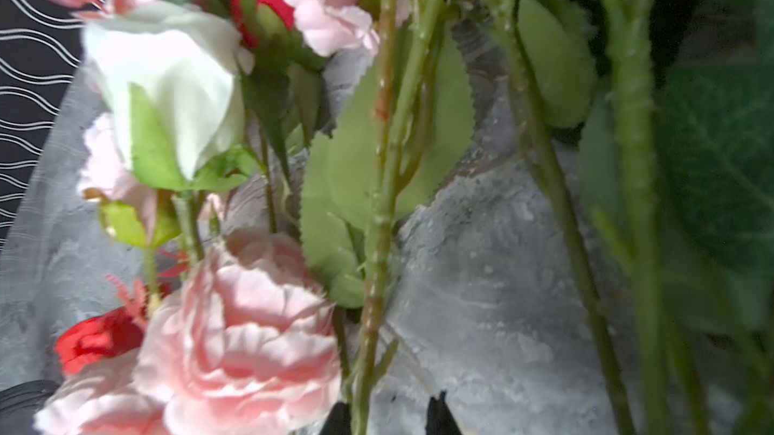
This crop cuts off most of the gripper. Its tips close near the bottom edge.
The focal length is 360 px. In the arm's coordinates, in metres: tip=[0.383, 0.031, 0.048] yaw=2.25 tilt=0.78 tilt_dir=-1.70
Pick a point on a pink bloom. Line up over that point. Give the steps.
Pink bloom: pixel (240, 351)
Spot straight below the gripper: (455, 381)
Offset right in the picture ≈ -0.046 m
Offset up in the picture ≈ 0.014 m
Picture right, in the arm's axes = (cos(yaw), sin(yaw)) = (cos(2.25), sin(2.25)) = (-0.628, 0.778)
Picture up, in the arm's axes = (-sin(yaw), cos(yaw)) = (-0.778, -0.628)
Move = offset right × picture right + offset up × picture up = -0.046 × (-0.628, 0.778) + 0.014 × (-0.778, -0.628) = (0.018, -0.045) m
Goal = tip + move = (0.383, 0.031) + (0.018, -0.045) = (0.401, -0.014) m
Distance to move = √(0.018² + (-0.045)²) = 0.048 m
Lined up before the move (within 0.02 m)? 0.048 ≥ 0.02, so no
